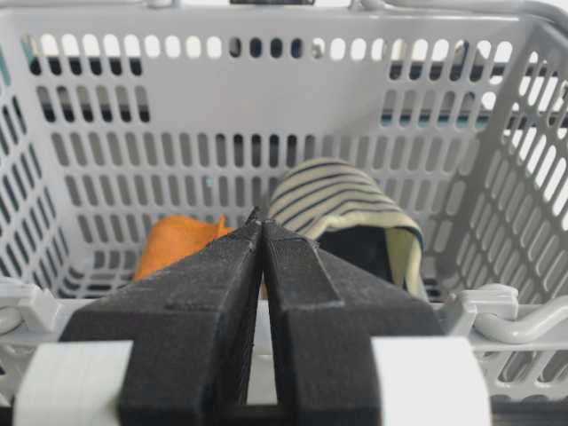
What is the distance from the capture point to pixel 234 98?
1.291 ft

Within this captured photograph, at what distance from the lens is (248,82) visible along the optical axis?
0.39 m
